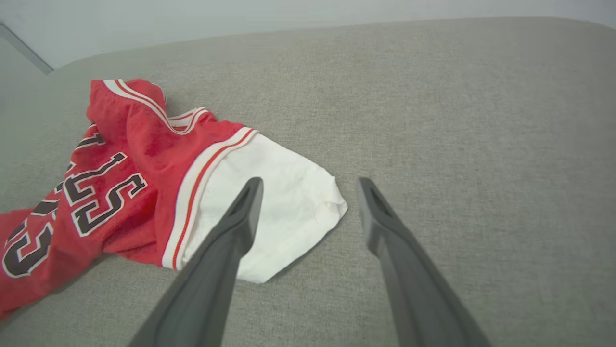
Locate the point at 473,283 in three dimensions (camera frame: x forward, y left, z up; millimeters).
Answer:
(152, -111, -75)

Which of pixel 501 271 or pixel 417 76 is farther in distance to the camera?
pixel 417 76

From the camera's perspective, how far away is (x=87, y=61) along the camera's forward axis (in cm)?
47.5

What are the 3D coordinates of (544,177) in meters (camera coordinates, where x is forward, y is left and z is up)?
(0.179, -0.189, -0.006)

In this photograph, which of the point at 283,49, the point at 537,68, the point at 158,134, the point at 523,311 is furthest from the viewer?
the point at 283,49

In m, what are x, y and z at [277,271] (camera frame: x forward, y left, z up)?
(0.165, 0.021, -0.071)

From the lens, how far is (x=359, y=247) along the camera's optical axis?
6.87 inches

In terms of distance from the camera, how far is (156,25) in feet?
1.936

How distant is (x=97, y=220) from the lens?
0.621 ft

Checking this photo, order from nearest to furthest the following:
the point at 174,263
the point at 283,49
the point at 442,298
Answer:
the point at 442,298, the point at 174,263, the point at 283,49

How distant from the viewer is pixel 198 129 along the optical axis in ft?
0.773

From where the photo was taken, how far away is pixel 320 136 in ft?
0.754

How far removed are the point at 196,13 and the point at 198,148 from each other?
0.525 m

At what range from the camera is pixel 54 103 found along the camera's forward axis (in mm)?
377

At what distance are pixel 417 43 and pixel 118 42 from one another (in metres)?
0.792

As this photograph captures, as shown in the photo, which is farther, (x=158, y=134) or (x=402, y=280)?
(x=158, y=134)

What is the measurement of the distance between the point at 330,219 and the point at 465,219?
99mm

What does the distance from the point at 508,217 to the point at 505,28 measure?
0.292 metres

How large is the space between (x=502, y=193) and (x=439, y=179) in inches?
1.82

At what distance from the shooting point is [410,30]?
327 millimetres

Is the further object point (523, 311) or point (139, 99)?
point (139, 99)

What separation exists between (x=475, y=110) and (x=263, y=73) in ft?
0.805

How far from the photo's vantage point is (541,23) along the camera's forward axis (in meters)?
0.309
